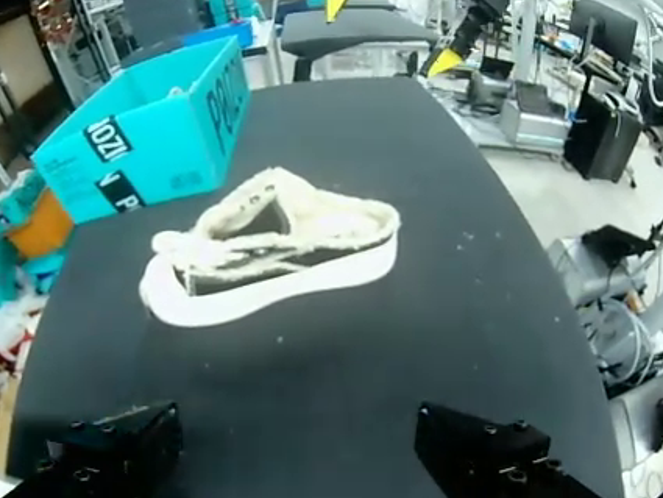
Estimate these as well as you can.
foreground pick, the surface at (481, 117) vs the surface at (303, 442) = The surface at (303, 442)
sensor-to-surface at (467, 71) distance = 2.731 metres
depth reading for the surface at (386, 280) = 0.332 metres
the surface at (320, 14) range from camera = 1.690 metres
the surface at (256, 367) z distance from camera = 0.276 metres
